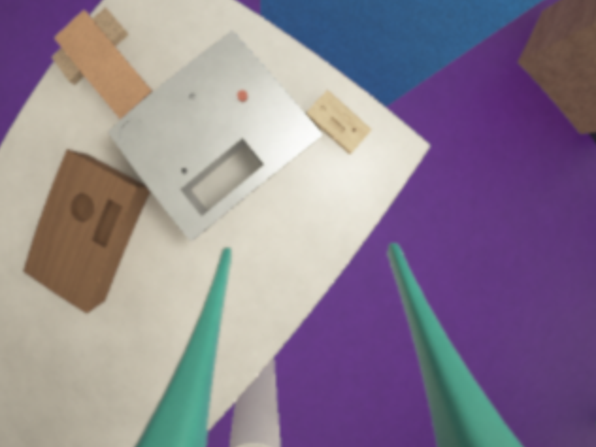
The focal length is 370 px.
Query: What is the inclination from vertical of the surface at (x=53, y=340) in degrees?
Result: 90°
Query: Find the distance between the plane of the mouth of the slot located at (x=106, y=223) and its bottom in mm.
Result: 19mm
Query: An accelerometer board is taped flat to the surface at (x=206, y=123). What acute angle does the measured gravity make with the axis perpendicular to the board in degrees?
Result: 0°
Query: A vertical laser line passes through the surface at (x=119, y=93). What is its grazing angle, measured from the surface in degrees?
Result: 79°
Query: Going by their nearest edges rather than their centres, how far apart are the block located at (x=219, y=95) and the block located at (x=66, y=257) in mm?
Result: 13mm
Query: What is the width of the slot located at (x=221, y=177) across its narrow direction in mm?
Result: 44mm
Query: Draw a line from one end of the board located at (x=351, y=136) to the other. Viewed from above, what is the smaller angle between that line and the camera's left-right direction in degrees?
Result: 41°
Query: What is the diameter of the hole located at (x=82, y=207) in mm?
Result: 38mm
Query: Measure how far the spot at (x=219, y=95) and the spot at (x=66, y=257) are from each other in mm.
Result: 302mm
